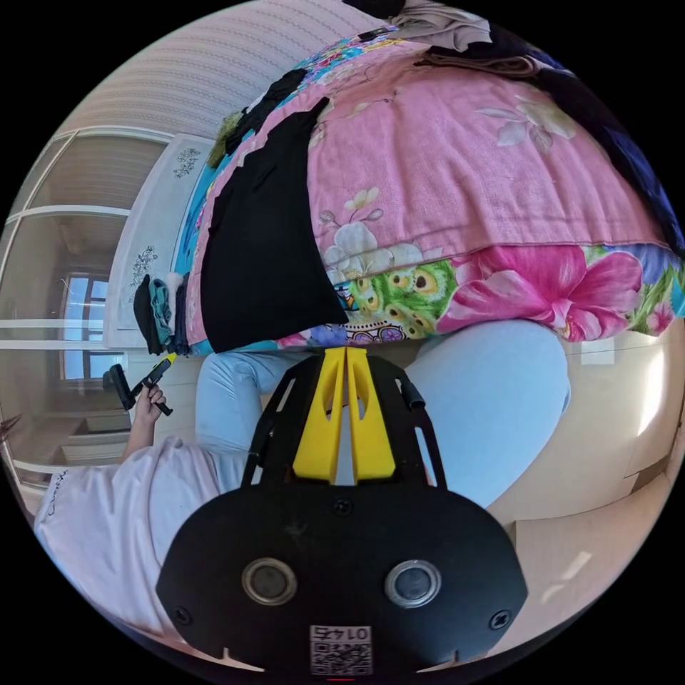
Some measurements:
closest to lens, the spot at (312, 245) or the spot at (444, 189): spot at (444, 189)
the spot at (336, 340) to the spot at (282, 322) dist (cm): 9.3
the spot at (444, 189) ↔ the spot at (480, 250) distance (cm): 6.3
